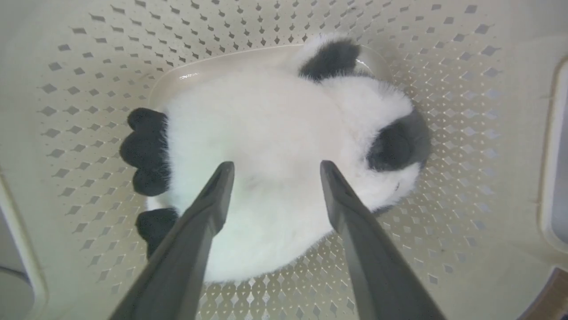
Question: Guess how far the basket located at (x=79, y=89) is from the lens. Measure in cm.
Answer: It's about 14.5 cm away.

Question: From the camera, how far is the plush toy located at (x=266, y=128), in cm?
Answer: Its depth is about 12.6 cm.

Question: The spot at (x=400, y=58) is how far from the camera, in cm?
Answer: That's 18.2 cm.

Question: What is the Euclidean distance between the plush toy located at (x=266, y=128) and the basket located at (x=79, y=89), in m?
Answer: Approximately 0.134 m.

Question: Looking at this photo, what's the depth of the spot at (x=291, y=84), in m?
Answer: Estimated at 0.137 m.

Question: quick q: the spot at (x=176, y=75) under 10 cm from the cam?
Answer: No

